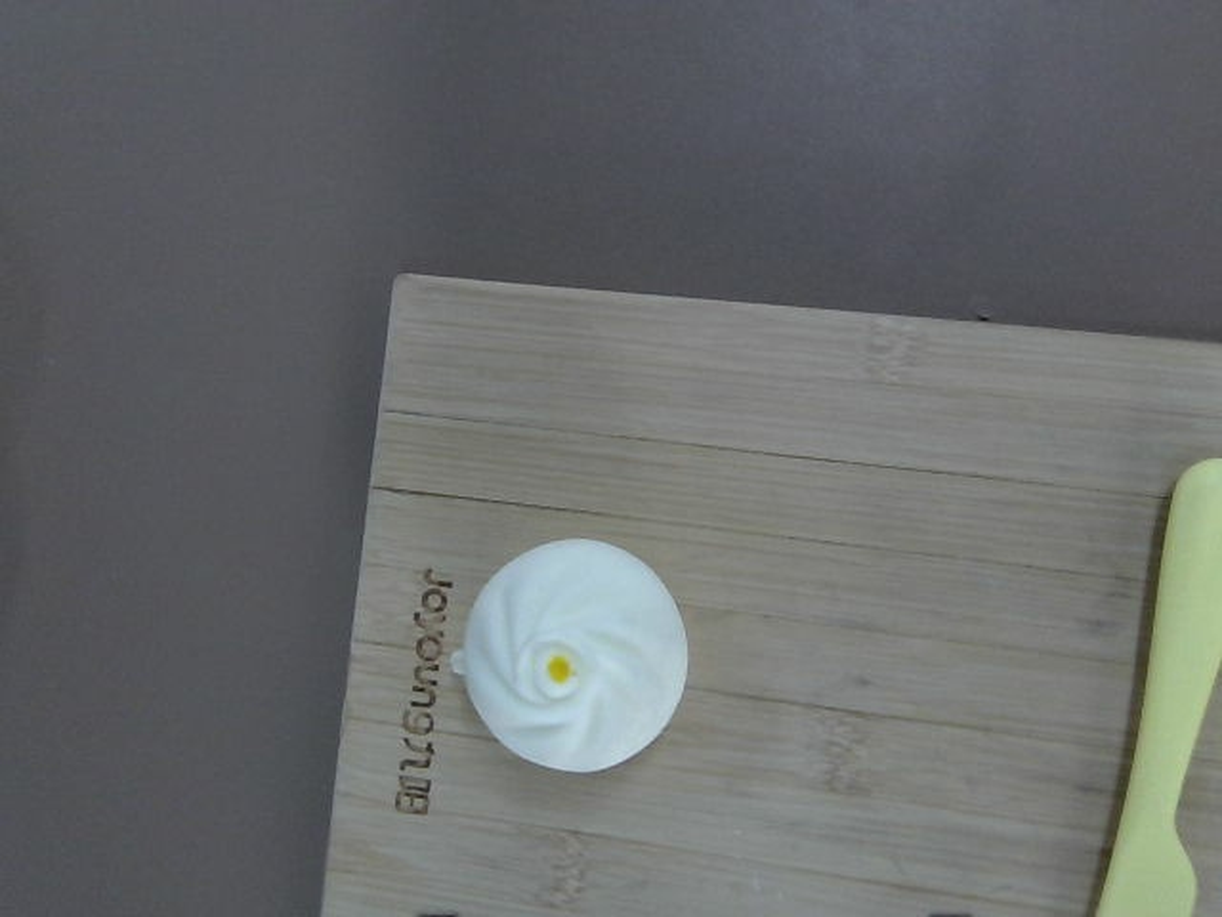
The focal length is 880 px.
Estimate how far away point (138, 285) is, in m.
0.286
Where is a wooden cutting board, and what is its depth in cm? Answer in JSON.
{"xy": [898, 516], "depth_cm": 24.5}
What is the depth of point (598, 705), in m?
0.218
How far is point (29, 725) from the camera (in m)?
0.286
